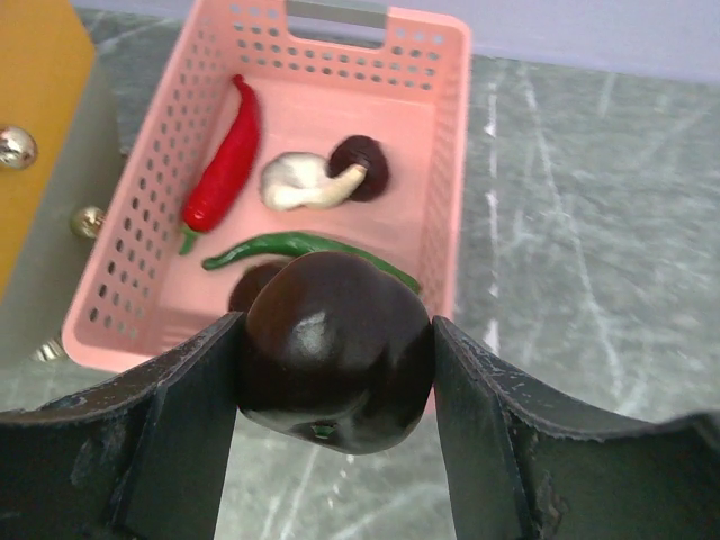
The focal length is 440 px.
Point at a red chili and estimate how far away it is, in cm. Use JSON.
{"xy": [223, 158], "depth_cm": 34.2}
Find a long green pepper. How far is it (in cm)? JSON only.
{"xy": [287, 243], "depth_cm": 32.1}
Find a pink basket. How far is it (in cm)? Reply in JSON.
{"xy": [447, 169], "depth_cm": 30.9}
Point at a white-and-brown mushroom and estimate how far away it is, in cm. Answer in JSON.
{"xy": [321, 181], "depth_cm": 34.1}
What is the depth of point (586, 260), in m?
0.359
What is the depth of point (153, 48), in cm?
41.3
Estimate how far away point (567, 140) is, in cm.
40.1
